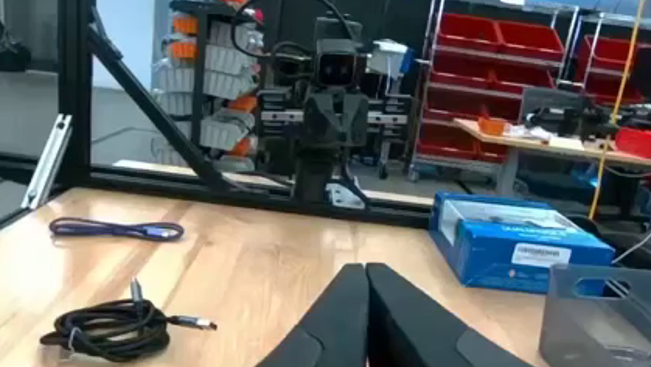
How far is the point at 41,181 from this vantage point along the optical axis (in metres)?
0.665

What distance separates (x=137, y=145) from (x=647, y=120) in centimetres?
310.6

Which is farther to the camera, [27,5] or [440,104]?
[27,5]

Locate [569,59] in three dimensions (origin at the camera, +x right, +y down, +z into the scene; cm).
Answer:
(186.0, -94.1, 387.4)

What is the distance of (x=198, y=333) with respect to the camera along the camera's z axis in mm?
419

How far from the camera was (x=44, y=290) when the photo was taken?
0.449 meters

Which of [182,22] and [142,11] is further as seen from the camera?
[142,11]

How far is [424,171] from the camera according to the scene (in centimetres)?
462.9

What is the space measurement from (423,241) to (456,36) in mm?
3584

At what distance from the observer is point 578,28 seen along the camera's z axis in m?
3.869

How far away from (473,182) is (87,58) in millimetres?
4290

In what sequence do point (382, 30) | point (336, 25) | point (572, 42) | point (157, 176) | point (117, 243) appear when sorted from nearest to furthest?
point (117, 243)
point (336, 25)
point (157, 176)
point (572, 42)
point (382, 30)

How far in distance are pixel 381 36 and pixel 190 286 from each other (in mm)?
4163

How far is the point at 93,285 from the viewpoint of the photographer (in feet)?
1.545

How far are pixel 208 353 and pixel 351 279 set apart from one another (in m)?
0.337

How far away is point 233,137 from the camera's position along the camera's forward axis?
299.0 cm

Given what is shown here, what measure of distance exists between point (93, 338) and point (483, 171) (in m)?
4.408

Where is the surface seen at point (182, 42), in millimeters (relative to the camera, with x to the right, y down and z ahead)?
(-808, -791, 2823)

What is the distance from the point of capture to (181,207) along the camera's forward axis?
72.0 cm

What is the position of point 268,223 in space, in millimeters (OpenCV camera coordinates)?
(-82, 56, 705)

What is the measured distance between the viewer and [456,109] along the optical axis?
4119mm

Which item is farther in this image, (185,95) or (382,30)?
(382,30)

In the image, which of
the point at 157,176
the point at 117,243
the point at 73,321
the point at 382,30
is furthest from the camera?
the point at 382,30
